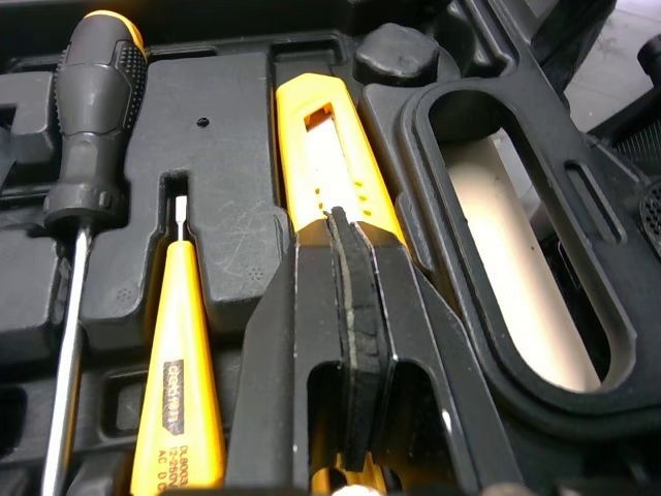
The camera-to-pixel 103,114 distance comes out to 11.9 centimetres.
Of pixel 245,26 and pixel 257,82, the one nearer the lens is pixel 257,82.
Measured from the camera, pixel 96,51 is 12.7 centimetres away.
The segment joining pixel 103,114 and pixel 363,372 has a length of 11.1 centimetres.
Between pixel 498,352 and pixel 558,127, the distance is 8.1 centimetres.
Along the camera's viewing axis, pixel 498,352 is 7.9 centimetres out.
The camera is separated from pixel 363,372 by 5.6 centimetres.
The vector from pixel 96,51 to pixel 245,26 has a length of 5.6 centimetres.
